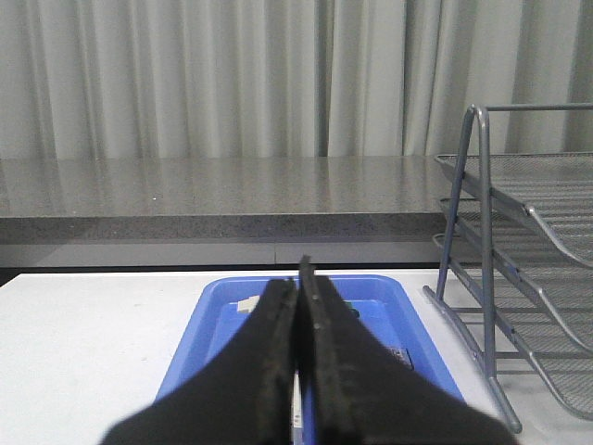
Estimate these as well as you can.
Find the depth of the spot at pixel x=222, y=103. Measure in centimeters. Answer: Roughly 130.4 cm.
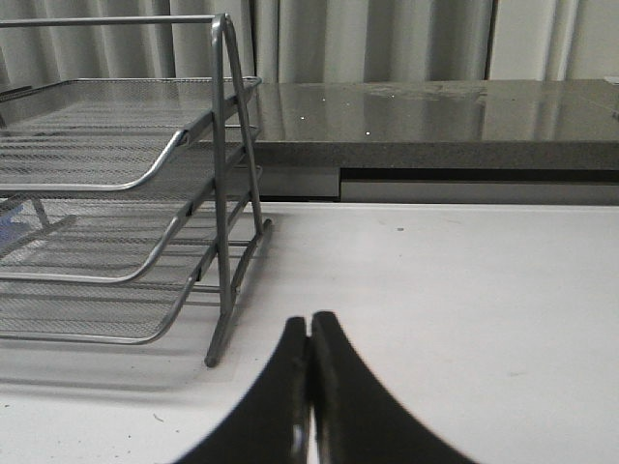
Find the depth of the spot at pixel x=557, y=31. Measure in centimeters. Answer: Roughly 113.4 cm.
